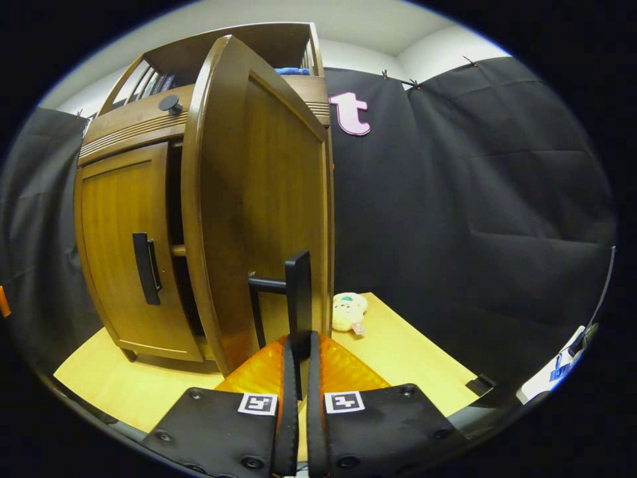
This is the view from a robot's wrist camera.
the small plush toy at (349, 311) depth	741 mm
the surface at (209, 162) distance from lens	112 mm
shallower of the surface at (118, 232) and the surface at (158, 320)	The surface at (118, 232)
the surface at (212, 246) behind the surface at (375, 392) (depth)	61 mm
